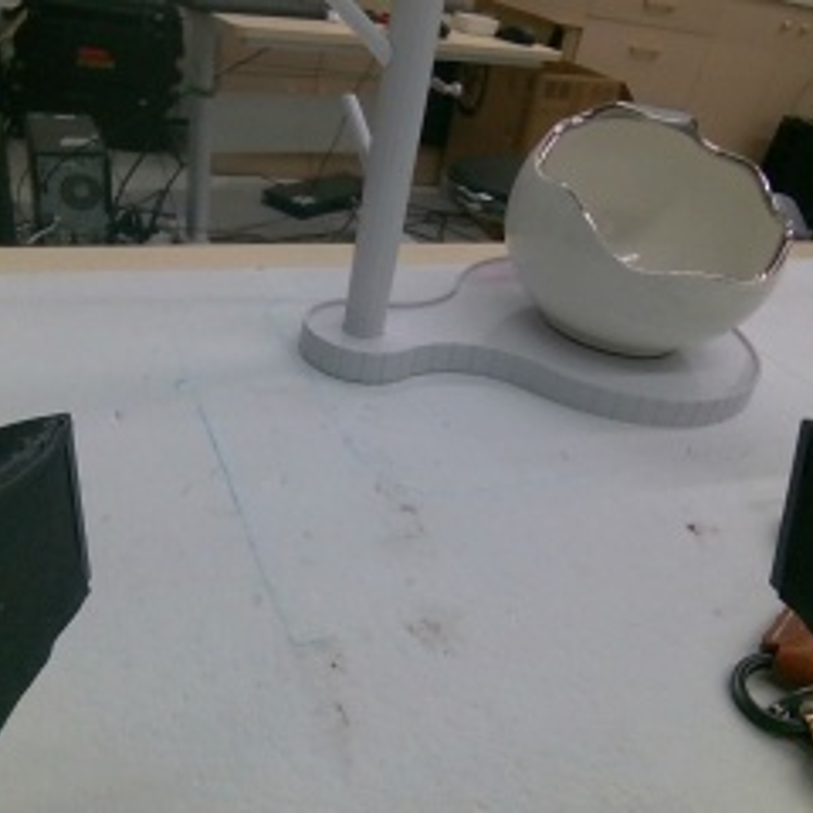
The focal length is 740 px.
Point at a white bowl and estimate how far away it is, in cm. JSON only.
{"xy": [648, 228], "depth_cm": 41.6}
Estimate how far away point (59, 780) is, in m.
0.175
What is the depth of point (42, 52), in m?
2.450
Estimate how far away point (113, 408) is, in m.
0.298
